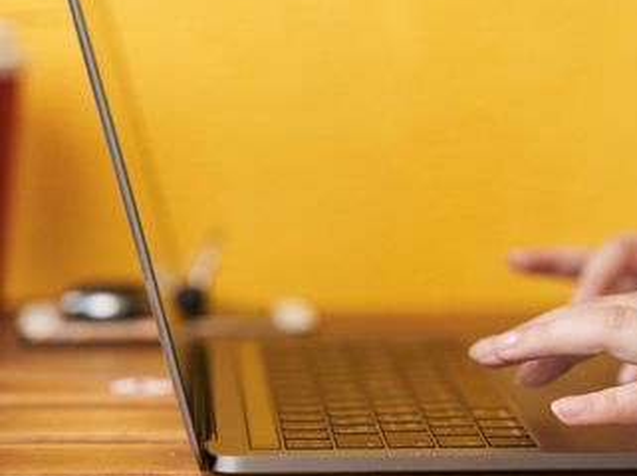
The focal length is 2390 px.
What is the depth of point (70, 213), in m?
1.284
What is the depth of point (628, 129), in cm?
131.0
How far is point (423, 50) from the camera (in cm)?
128.5
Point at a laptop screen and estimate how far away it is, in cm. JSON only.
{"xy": [122, 141], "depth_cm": 84.0}
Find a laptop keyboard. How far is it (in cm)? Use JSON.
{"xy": [385, 399], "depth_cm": 87.8}
